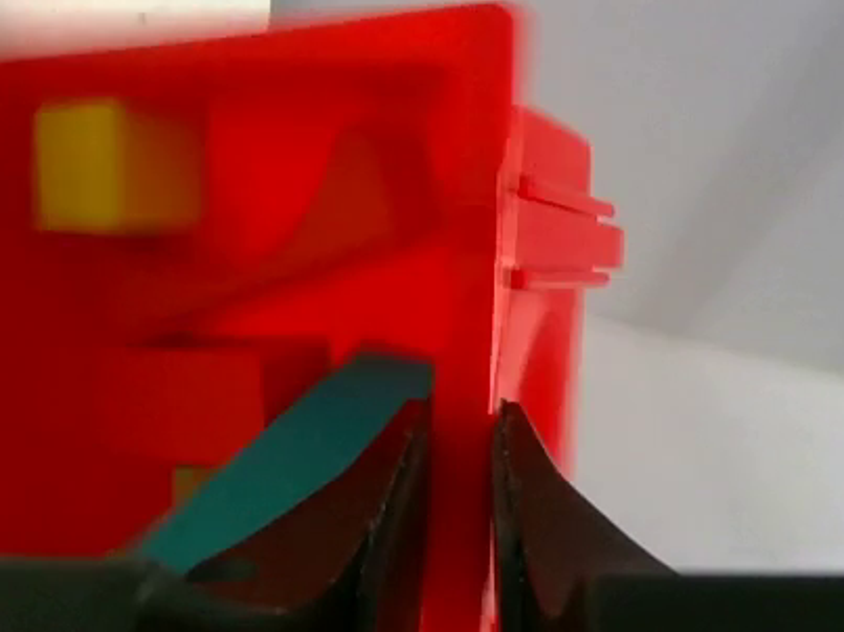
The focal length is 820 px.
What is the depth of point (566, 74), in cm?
52.4
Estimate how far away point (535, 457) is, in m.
0.114
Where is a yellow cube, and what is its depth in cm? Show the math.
Pixel: (114, 166)
Endpoints: (117, 101), (117, 233)
Size in the image = 233 - 101 = 132 px
Physical size ~ 2.6 cm
Depth = focal length * physical size / size in the image = 820 * 2.6 / 132 = 16.2 cm
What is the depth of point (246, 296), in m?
0.188
